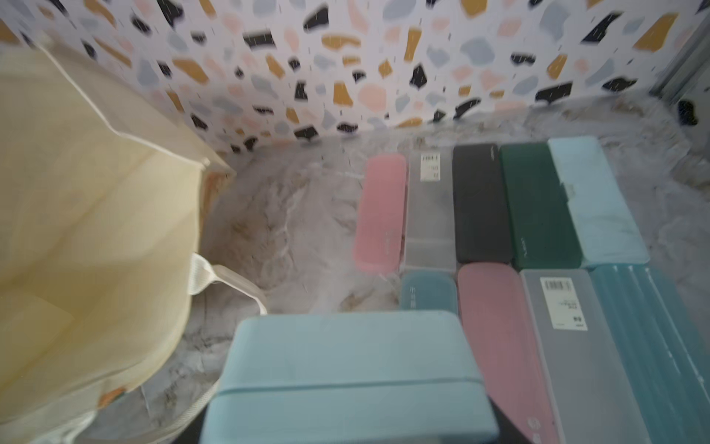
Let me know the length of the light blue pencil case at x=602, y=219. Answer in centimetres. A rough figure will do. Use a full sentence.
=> In the real world, the longest dimension of the light blue pencil case at x=602, y=219 is about 19 centimetres.
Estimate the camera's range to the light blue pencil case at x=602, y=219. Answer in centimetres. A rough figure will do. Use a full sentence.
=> The depth of the light blue pencil case at x=602, y=219 is 32 centimetres.
